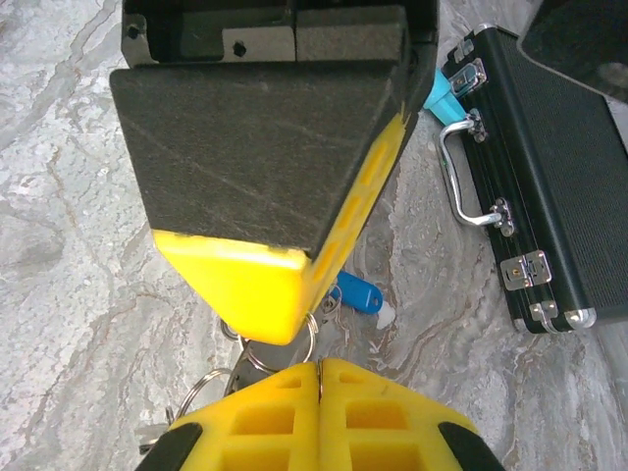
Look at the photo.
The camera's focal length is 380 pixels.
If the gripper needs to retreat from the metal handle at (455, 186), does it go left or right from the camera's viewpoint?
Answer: Left
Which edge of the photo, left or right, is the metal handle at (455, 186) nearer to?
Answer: Right
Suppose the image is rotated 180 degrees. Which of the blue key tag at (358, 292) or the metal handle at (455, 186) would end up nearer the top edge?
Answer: The blue key tag
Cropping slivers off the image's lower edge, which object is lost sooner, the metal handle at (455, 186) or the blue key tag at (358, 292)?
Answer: The blue key tag
